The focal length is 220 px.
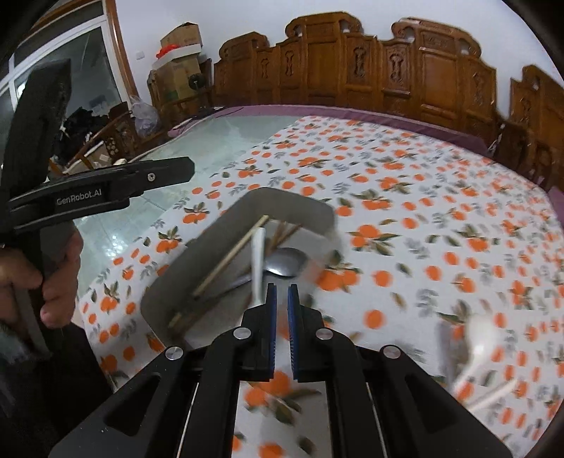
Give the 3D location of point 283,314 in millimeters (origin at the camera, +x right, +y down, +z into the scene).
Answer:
(3, 77, 208)

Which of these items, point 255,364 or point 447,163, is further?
point 447,163

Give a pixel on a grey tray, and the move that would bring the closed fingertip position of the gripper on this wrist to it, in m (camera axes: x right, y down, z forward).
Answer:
(282,204), offset (0.001, -0.078, 0.145)

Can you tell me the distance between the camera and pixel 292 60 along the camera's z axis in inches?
42.80

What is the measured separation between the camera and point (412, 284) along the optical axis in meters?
0.20

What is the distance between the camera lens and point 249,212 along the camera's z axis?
281 mm

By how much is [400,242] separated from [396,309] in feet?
0.30

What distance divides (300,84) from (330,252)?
1.37 meters

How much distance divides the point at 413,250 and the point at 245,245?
213 millimetres

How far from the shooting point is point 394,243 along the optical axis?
24.3 centimetres

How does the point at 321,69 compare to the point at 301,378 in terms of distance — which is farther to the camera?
the point at 321,69

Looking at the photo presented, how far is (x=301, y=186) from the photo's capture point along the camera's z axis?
0.35 meters

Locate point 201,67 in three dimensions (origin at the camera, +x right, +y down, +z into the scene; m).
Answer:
(-0.765, -1.656, 1.517)

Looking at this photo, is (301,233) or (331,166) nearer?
(301,233)

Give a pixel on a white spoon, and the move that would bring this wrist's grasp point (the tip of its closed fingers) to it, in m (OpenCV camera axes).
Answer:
[257,257], offset (-0.026, -0.015, 0.110)

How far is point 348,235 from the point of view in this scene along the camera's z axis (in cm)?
26.5

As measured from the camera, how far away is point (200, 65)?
1515 millimetres

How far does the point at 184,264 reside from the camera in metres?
0.22

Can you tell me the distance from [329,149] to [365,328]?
38.3 cm

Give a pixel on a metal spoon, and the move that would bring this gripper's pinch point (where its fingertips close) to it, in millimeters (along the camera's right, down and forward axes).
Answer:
(286, 262), offset (5, -8, 118)
